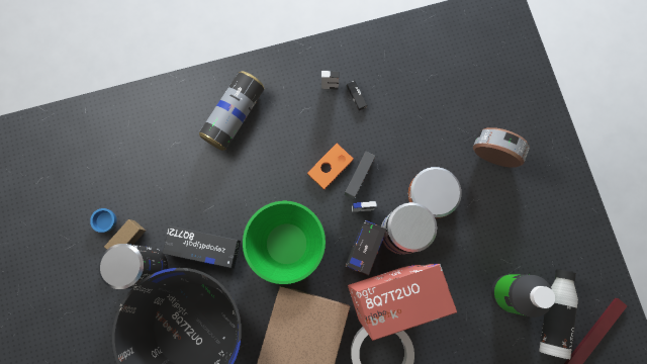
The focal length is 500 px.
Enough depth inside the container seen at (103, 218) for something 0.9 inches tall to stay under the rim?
No.
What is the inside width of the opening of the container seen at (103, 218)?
1.3 inches.
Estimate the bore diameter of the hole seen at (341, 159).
0.5 inches.
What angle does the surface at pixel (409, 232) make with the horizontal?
0°.
